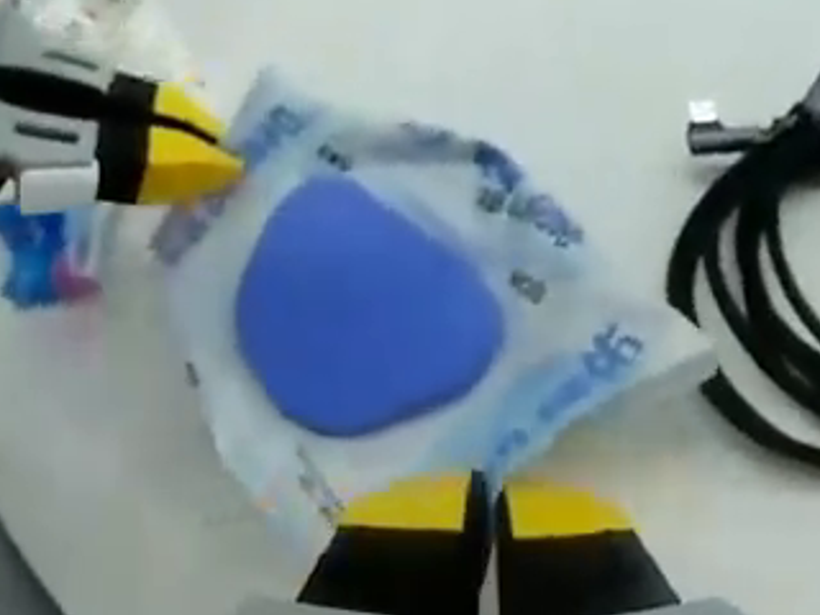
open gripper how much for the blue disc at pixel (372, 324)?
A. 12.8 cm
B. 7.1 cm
B
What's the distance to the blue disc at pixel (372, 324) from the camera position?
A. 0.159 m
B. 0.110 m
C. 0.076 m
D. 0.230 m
A
